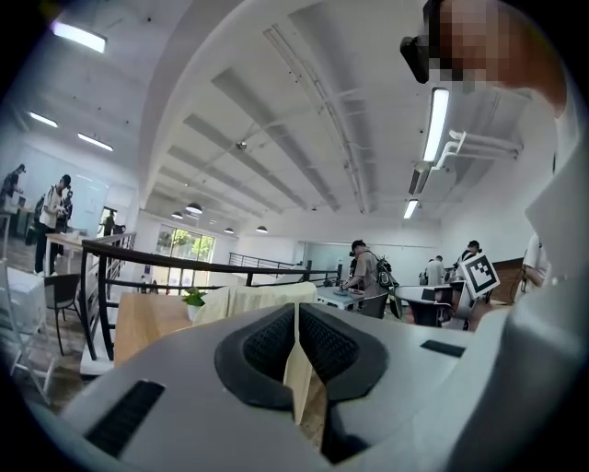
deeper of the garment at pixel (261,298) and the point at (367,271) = The point at (367,271).
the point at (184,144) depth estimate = 2.93 m.
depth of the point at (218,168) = 4.16 m.
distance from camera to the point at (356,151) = 2.46 m.
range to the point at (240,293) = 0.27 m.
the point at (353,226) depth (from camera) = 5.60 m.
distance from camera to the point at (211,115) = 2.17 m.
